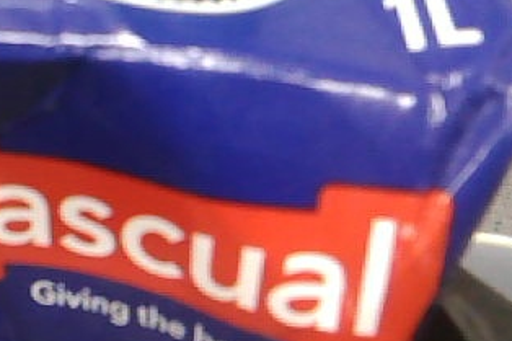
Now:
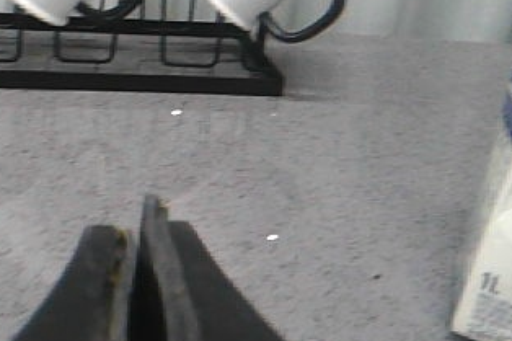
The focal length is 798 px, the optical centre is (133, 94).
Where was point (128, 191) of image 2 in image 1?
out of view
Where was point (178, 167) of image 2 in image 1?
out of view
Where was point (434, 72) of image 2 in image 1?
hidden
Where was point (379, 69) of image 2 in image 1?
out of view
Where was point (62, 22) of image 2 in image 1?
out of view
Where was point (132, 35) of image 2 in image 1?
out of view
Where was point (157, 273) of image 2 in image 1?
on the gripper
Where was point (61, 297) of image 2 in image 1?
on the gripper
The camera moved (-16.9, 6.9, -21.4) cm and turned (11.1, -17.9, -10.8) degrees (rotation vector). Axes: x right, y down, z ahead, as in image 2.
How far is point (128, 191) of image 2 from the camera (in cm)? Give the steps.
Same point in image 1: out of view, so can't triangulate
Estimated depth: about 45.8 cm
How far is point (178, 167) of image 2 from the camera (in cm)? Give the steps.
Same point in image 1: out of view, so can't triangulate
Estimated depth: about 49.0 cm
